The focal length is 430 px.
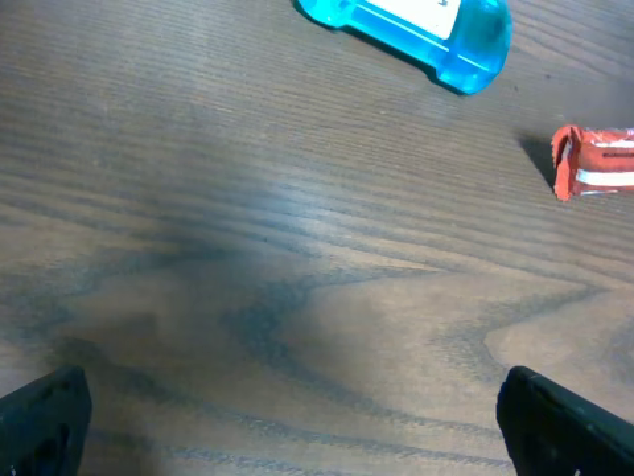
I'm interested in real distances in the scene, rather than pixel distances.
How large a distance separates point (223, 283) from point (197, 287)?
0.46 inches

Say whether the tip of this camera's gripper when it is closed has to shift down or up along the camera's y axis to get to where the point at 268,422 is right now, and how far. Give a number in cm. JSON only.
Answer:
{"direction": "down", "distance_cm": 4.1}

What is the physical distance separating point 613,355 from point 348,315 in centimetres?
16.1

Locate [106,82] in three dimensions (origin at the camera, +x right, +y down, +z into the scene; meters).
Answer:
(-0.103, -0.075, 0.202)

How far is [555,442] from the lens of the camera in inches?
3.08

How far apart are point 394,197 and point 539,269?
96 millimetres

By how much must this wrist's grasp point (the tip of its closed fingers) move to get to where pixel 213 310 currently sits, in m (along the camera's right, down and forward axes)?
(-0.038, -0.003, 0.086)

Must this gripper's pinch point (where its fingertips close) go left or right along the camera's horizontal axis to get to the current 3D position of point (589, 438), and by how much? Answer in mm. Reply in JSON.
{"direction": "right", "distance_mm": 50}

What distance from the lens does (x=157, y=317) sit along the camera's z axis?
0.172 metres

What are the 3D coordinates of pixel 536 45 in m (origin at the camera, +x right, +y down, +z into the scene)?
(0.166, -0.146, 0.334)

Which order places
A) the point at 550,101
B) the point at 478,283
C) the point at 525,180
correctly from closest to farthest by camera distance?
1. the point at 478,283
2. the point at 525,180
3. the point at 550,101

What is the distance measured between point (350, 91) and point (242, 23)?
74 mm

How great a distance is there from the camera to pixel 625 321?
26.0 cm

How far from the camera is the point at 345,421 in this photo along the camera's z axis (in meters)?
0.183

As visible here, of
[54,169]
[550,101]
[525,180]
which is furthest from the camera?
[550,101]

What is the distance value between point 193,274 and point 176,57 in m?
0.118

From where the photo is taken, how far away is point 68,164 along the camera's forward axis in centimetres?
18.1

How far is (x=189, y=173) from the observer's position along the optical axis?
0.199m

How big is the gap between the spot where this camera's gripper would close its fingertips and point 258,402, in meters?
0.087

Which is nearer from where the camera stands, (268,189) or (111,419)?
(111,419)

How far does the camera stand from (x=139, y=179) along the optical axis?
0.190m

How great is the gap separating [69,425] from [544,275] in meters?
0.246

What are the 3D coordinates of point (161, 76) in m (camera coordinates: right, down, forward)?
(-0.079, -0.082, 0.213)

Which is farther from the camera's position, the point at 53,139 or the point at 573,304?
the point at 573,304

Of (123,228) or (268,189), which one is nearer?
(123,228)

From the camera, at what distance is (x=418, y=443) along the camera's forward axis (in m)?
0.191

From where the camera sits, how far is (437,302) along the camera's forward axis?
22.1cm
